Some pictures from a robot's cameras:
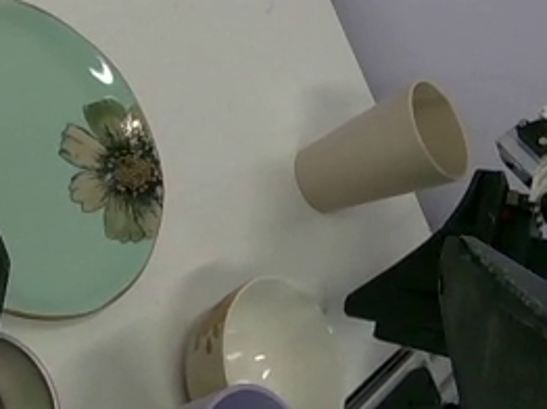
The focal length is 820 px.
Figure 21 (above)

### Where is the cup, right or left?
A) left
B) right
B) right

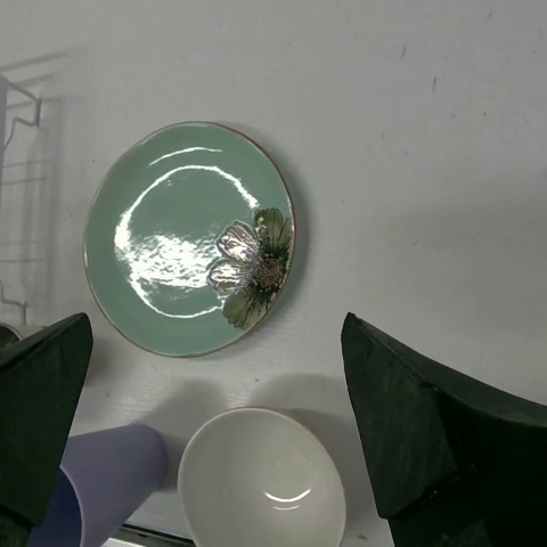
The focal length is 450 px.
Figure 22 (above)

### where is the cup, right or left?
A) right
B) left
B) left

